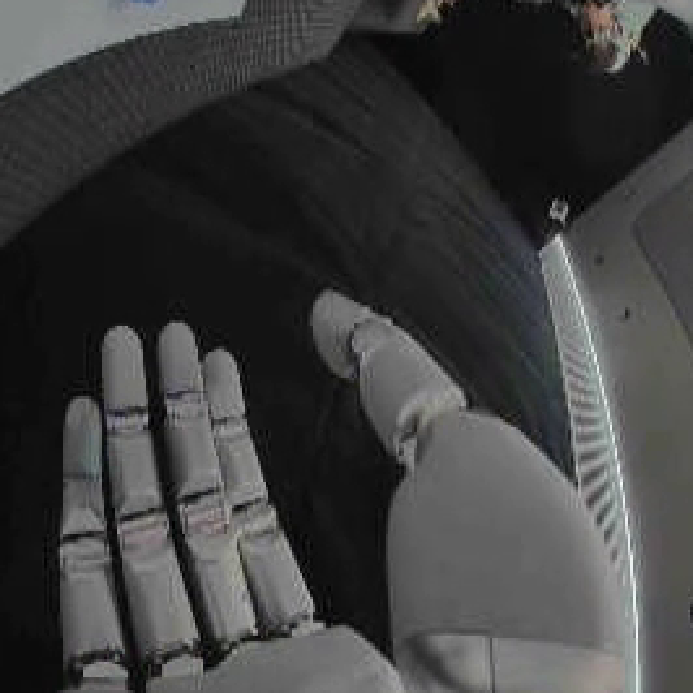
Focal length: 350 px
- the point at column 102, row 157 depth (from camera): 233 mm
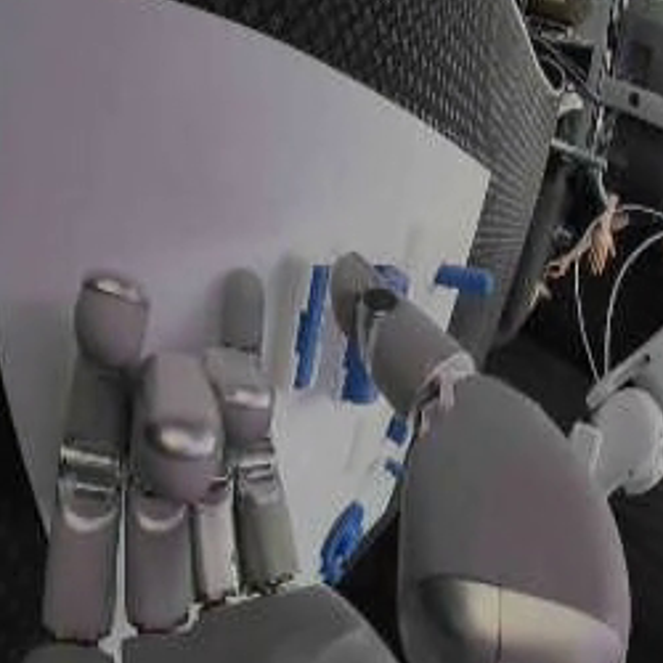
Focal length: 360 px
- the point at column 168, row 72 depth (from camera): 89 mm
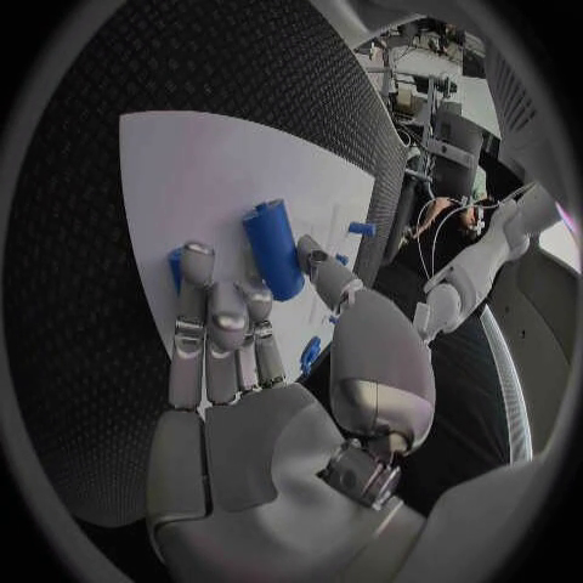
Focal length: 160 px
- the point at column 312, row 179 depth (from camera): 164 mm
